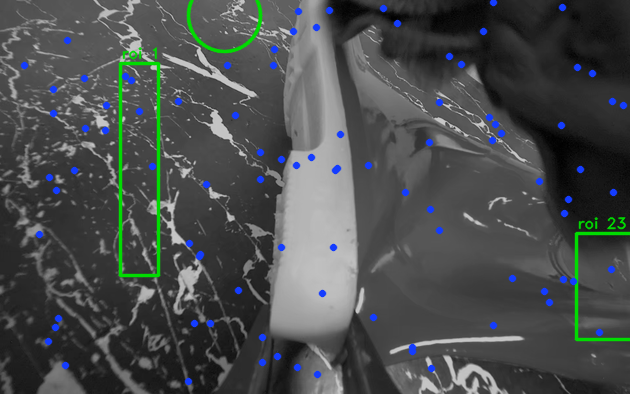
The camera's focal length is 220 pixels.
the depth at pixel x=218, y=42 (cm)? 20.7
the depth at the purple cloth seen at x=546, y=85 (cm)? 6.3
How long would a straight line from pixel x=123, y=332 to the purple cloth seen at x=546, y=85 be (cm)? 17.3
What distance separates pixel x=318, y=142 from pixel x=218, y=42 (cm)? 18.8
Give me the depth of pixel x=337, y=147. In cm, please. 8.2
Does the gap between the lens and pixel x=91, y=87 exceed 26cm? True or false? false
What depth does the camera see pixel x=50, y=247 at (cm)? 10.1
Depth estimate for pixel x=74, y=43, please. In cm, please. 15.8
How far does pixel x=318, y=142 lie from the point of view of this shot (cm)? 8.6
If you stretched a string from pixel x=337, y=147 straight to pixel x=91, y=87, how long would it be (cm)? 17.4
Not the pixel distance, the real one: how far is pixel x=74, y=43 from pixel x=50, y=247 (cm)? 14.6
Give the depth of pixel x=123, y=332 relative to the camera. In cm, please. 9.4
